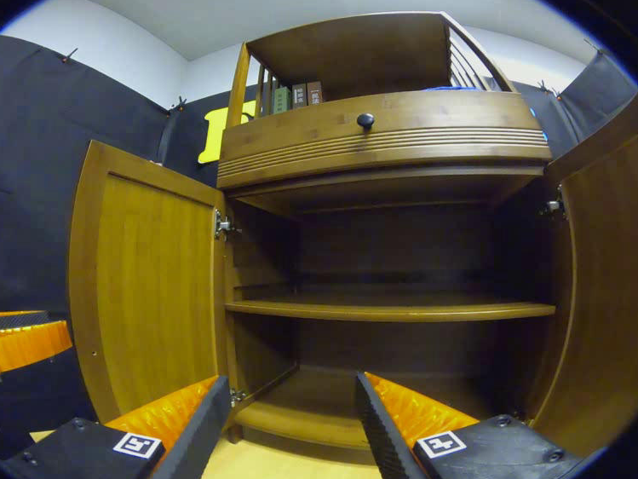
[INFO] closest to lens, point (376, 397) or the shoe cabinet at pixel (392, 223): point (376, 397)
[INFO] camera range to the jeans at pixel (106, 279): not in view
